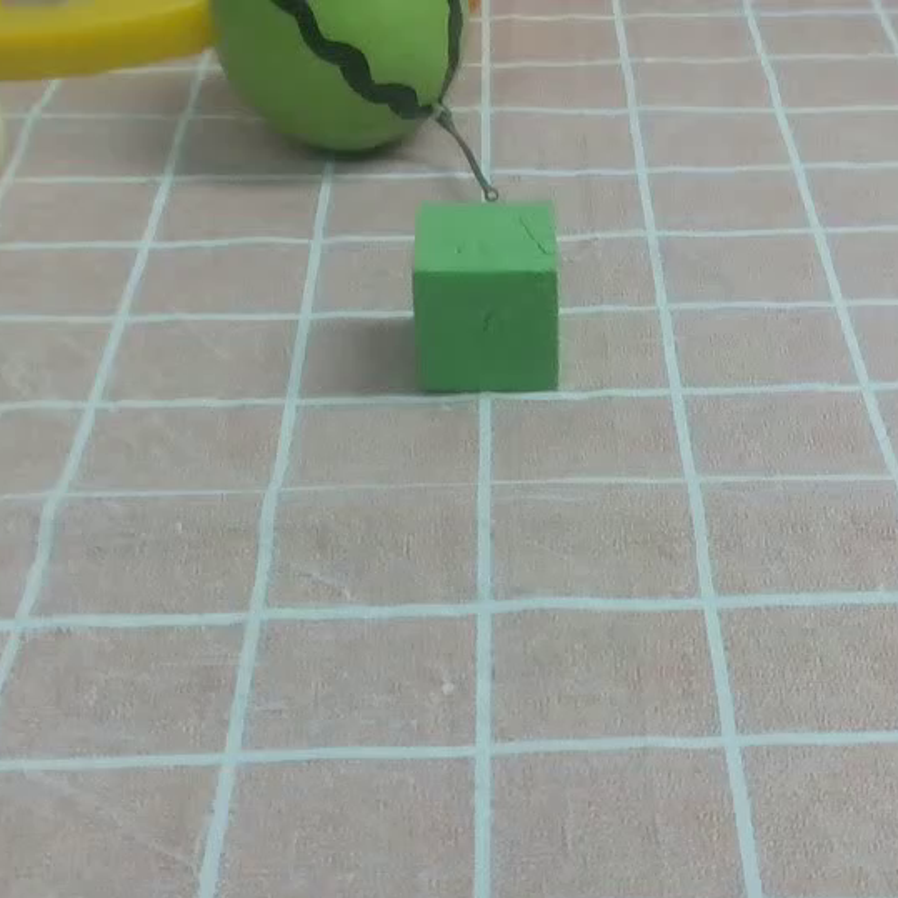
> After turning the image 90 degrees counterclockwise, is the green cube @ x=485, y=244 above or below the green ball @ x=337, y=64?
above
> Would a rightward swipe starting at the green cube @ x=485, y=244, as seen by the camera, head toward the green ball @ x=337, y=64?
no
